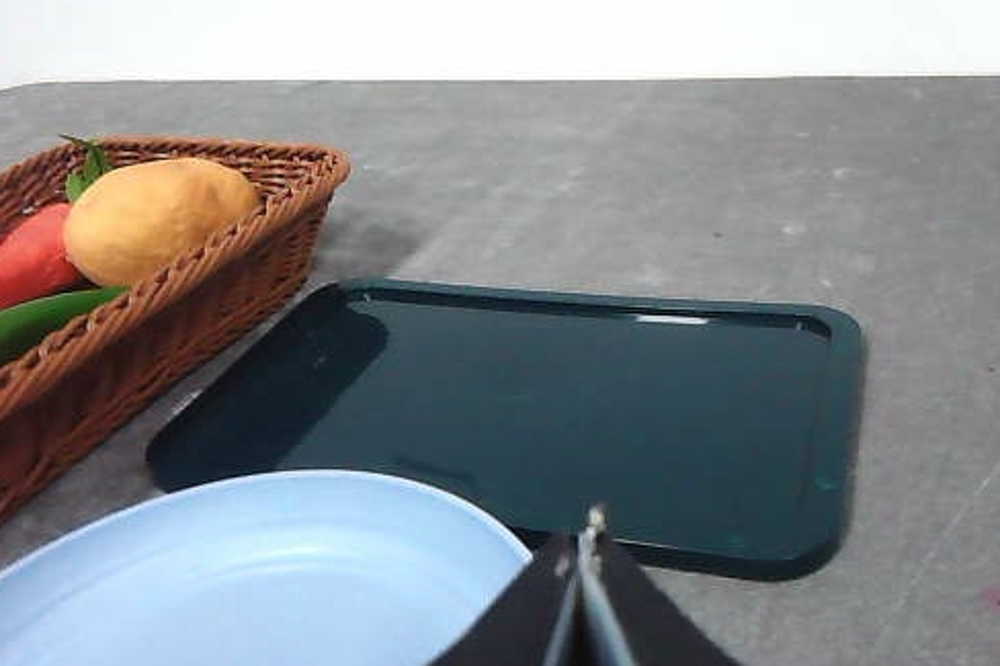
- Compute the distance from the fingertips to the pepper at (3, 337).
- 0.353m
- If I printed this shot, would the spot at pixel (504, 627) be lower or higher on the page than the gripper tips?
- lower
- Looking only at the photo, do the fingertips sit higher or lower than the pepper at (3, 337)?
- lower
